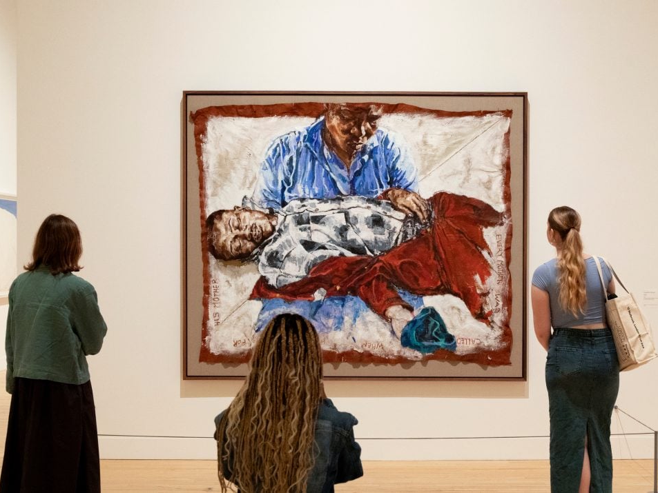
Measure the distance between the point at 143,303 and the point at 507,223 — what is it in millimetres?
2676

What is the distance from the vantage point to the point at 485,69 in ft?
14.2

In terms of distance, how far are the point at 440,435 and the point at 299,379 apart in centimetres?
280

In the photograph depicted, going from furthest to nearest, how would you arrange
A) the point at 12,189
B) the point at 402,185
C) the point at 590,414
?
the point at 12,189 → the point at 402,185 → the point at 590,414

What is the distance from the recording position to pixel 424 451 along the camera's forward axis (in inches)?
170

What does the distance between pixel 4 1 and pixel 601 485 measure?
8.98 m

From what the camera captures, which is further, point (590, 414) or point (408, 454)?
point (408, 454)

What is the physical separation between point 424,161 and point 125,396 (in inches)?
108

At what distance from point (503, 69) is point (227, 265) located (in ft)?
7.99

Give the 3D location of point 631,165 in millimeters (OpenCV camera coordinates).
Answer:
(2187, -584, 4335)

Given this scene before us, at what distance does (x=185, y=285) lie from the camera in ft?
14.0

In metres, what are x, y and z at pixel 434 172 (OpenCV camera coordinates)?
(0.75, -0.53, 4.27)

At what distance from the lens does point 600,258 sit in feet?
9.66

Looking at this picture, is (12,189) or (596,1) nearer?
(596,1)

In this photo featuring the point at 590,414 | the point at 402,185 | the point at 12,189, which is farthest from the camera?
the point at 12,189

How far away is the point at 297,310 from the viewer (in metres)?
4.25

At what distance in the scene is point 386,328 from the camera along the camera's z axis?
168 inches

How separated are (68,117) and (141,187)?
72 centimetres

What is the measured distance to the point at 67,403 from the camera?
9.35 ft

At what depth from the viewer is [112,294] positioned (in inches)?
171

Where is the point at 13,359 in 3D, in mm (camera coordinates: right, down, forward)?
(-1546, 555, 2938)

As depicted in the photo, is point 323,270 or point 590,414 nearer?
point 590,414

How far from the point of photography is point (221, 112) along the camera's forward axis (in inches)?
168
